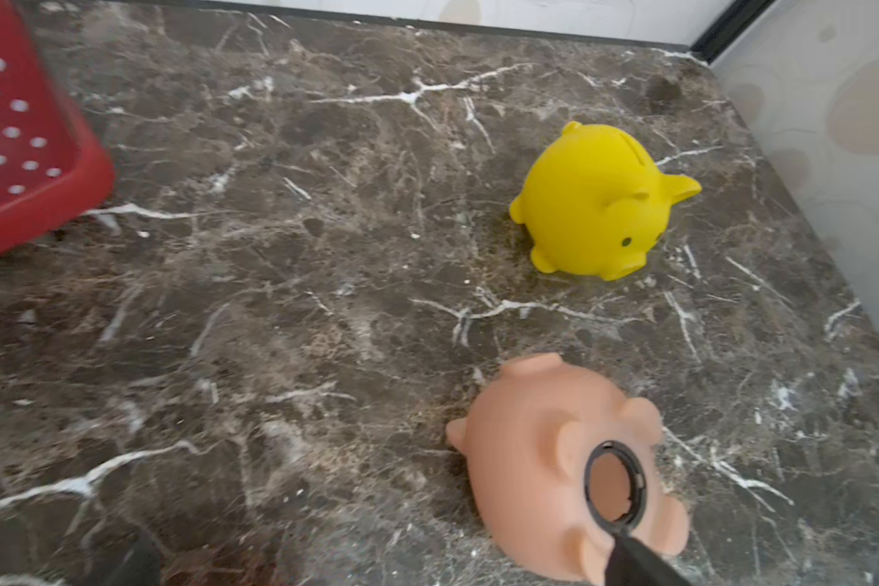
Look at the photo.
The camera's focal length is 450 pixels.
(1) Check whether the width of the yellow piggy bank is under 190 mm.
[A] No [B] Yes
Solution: B
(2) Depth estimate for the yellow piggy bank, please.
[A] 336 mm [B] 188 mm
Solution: A
